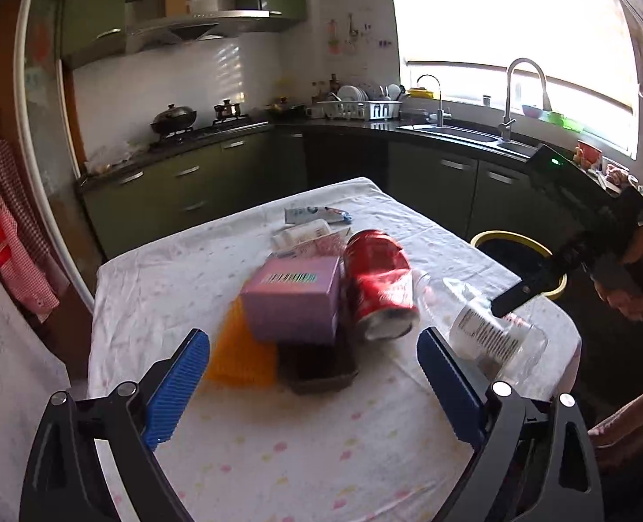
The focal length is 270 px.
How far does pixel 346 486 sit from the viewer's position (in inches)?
6.10

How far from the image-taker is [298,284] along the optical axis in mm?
233

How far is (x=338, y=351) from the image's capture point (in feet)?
0.768

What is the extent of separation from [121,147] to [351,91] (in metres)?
1.498

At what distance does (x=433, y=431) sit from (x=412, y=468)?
1.52 inches

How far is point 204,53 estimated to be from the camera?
144.4cm

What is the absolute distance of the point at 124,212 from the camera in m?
1.197

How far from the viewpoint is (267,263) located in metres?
0.284

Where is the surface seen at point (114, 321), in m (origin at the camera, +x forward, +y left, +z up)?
(0.303, 0.300, -0.090)

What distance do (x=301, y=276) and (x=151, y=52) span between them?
6.935 feet

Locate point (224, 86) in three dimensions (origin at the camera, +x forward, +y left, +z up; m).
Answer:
(1.673, 0.734, 1.350)

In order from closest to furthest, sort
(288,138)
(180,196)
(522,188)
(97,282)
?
(97,282) < (522,188) < (180,196) < (288,138)

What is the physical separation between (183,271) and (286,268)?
9.24 inches

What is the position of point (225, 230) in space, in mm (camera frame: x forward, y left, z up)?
(481, 178, 58)

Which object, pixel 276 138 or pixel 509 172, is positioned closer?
pixel 509 172

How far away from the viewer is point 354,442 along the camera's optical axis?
0.188 meters

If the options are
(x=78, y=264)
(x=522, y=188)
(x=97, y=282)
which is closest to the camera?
(x=97, y=282)

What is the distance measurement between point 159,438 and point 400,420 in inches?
7.99

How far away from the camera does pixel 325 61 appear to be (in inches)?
64.52

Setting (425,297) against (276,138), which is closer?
(425,297)

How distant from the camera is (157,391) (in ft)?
0.219

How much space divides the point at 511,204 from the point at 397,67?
3.820ft

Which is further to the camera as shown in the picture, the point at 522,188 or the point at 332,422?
the point at 522,188
